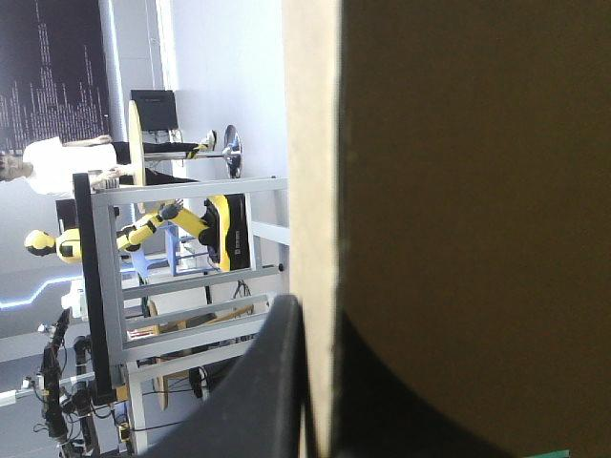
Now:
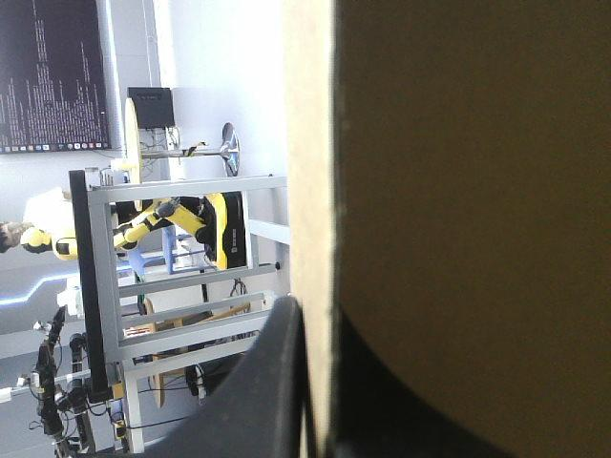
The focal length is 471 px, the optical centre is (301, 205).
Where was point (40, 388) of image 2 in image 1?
[45, 391]
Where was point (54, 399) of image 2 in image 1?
[59, 401]
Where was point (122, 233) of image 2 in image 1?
[126, 235]
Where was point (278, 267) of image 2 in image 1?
[281, 269]
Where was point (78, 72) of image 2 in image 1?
[81, 74]
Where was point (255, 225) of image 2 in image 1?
[258, 227]
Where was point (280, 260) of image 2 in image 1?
[283, 261]
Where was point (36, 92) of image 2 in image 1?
[40, 95]
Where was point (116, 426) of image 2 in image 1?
[121, 428]
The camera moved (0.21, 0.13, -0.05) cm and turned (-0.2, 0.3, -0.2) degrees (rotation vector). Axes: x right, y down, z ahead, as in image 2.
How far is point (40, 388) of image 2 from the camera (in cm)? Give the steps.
Same point in image 1: (45, 391)
Lens distortion: small
With the camera's turn undone = (45, 391) rotated by (0.2, -0.3, 0.2) degrees = (42, 389)
Disparity in x = 42 − 40 = 2 px, too small to triangulate
Estimated depth ≈ 167.0 cm
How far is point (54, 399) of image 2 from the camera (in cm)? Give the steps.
Same point in image 1: (59, 401)
Lens distortion: small
With the camera's turn undone = (59, 401) rotated by (0.2, -0.3, 0.2) degrees = (56, 399)
Disparity in x = 56 − 54 = 2 px, too small to triangulate
Estimated depth ≈ 171.6 cm
